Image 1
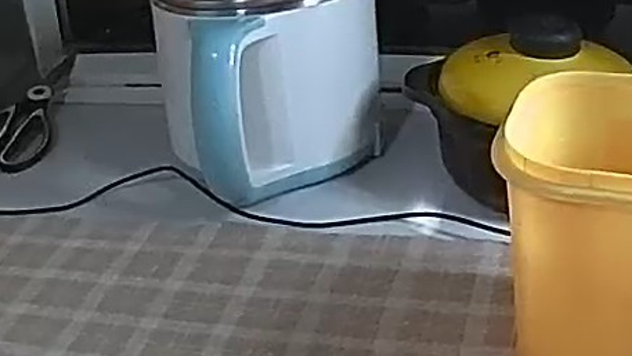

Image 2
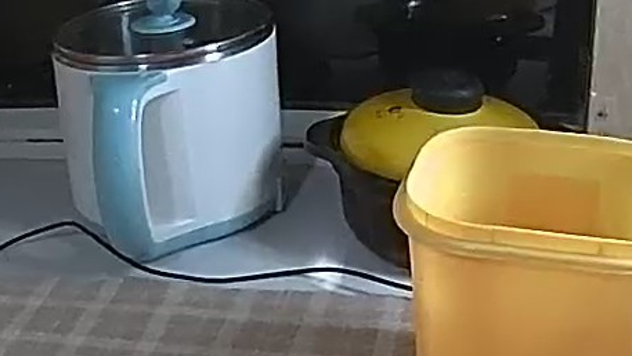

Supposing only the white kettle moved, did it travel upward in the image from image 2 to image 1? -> Yes.
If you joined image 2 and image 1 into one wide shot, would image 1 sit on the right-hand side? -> No.
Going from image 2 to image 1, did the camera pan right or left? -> Left.
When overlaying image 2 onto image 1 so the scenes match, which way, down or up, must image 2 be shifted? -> Up.
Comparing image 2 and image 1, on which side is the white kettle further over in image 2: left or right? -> Left.
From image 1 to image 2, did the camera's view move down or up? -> Up.
